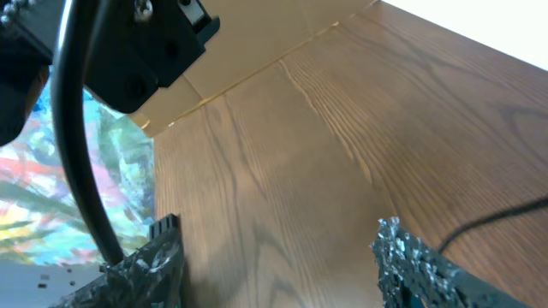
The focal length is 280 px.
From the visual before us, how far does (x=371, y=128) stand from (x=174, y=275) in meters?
0.524

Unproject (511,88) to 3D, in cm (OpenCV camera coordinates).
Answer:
(41.3, -11.0, 47.3)

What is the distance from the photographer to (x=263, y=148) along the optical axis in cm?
64.4

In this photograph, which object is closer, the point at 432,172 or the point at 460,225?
the point at 460,225

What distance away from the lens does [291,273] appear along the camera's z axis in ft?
1.458

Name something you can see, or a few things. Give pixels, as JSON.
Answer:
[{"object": "black cable", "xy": [77, 146]}, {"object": "thin dark cord", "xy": [496, 217]}]

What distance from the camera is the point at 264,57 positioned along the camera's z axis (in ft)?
2.751

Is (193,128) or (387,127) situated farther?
(193,128)

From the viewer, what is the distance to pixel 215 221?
575mm

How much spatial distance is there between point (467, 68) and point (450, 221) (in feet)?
1.059

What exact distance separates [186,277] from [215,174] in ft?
0.763

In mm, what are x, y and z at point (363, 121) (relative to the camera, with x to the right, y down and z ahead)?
(188, -63, 568)

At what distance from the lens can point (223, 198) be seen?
604 millimetres

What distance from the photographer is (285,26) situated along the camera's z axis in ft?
2.605

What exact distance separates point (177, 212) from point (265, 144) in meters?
0.255

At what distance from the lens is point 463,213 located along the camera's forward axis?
39.2 centimetres

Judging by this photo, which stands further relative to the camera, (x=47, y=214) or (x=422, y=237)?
(x=47, y=214)

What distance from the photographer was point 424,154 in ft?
1.542
